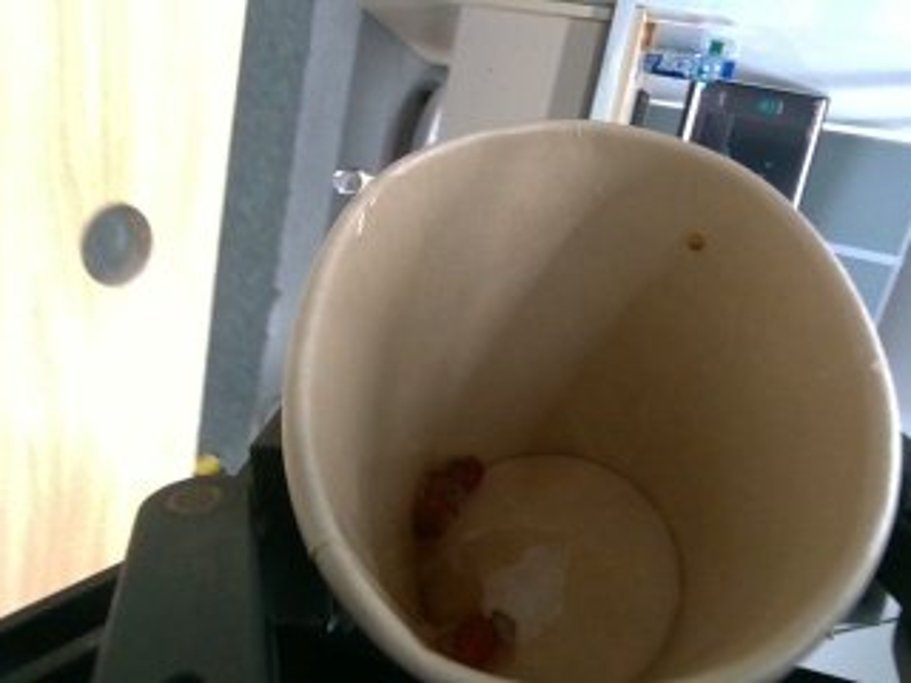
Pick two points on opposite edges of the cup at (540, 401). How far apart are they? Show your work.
Real size ≈ 7.1 cm
Edges: (286, 401), (892, 401)
Size in the image = 892 - 286 = 606 px
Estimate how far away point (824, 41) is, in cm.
124.9
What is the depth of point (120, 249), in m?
0.37
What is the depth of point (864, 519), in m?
0.07
